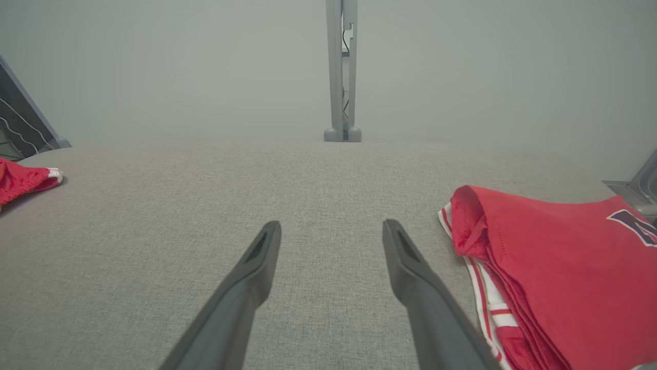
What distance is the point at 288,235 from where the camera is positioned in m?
0.26

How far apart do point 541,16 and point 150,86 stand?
3.398 feet

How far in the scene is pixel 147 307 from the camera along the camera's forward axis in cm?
20.9

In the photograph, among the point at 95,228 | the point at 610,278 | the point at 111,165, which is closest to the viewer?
the point at 610,278

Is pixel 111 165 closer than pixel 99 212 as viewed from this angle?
No

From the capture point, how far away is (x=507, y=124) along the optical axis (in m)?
0.74

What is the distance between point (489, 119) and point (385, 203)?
629mm

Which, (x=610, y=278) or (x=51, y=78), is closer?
(x=610, y=278)

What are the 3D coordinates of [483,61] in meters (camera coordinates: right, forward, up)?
(0.400, 0.639, 0.312)

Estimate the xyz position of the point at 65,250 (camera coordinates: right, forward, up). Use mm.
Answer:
(-278, 262, -70)

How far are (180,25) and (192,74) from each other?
121 millimetres

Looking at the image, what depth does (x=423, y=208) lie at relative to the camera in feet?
0.94

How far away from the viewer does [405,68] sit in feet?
2.19

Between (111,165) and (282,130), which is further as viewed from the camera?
(282,130)

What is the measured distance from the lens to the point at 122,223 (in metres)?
0.29

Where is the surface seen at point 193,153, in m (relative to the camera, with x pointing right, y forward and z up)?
(-0.225, 0.429, 0.052)

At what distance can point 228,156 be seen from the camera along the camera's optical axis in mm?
408

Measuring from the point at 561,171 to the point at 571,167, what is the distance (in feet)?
0.10

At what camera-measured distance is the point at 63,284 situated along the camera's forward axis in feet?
0.75

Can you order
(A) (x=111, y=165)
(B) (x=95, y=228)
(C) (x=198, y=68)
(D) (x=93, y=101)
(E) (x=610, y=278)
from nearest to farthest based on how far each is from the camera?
(E) (x=610, y=278)
(B) (x=95, y=228)
(A) (x=111, y=165)
(C) (x=198, y=68)
(D) (x=93, y=101)

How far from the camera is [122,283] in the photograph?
8.96 inches

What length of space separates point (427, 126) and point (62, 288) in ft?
2.67

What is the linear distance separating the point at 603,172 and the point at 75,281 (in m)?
1.28
